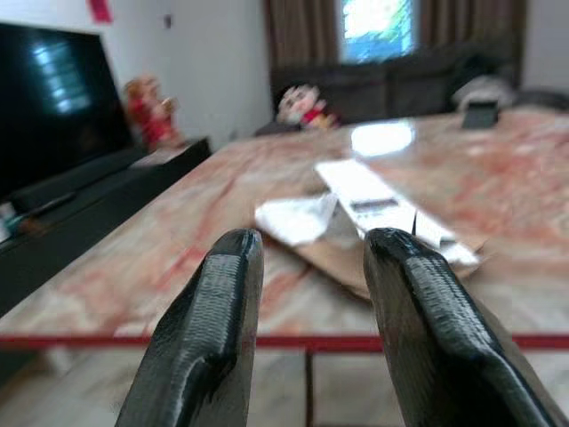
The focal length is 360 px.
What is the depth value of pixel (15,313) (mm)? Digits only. 386
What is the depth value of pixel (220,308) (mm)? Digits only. 60
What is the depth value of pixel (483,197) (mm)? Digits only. 473
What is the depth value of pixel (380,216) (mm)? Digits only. 347
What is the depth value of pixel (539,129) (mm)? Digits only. 760
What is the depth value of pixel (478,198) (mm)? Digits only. 472
